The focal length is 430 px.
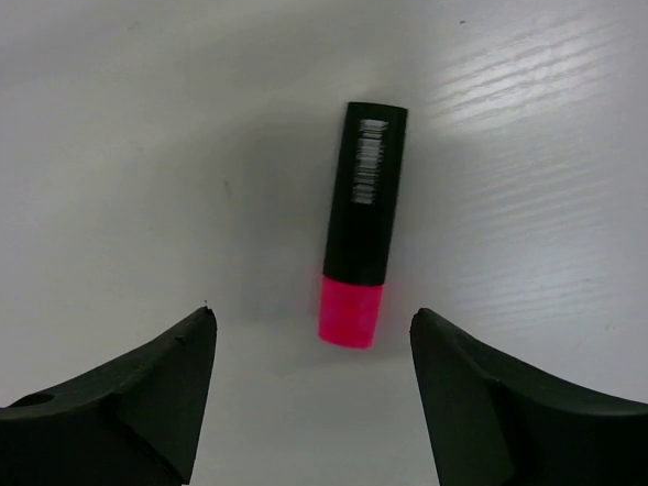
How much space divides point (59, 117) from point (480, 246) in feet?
0.649

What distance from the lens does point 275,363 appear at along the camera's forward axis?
0.225 metres

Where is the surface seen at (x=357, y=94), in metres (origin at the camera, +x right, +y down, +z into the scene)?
(0.013, -0.060, 0.174)

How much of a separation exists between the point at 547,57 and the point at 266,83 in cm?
10.7

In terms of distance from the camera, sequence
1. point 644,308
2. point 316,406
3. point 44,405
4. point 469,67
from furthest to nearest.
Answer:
point 316,406 > point 644,308 > point 469,67 > point 44,405

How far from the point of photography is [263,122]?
18.4cm

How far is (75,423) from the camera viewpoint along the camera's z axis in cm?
6.1

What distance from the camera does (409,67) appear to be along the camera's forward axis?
168 millimetres

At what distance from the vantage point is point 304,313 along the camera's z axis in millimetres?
212

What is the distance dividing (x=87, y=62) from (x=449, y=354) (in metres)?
0.188

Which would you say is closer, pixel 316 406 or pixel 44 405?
pixel 44 405

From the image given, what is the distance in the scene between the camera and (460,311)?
199mm

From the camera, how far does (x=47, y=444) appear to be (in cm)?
5.5

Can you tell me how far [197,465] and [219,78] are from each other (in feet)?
0.730

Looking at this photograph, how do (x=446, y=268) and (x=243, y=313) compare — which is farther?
(x=243, y=313)

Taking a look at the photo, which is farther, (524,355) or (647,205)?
(524,355)

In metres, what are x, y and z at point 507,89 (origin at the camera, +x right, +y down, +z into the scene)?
(0.070, -0.059, 0.166)

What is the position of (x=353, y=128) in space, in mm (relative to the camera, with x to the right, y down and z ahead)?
(11, -45, 169)

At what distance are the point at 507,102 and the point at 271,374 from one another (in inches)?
6.66

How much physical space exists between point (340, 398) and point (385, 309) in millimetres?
59

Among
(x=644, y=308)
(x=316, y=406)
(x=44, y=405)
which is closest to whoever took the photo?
(x=44, y=405)

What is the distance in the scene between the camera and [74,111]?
0.639 ft

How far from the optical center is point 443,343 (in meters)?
0.111
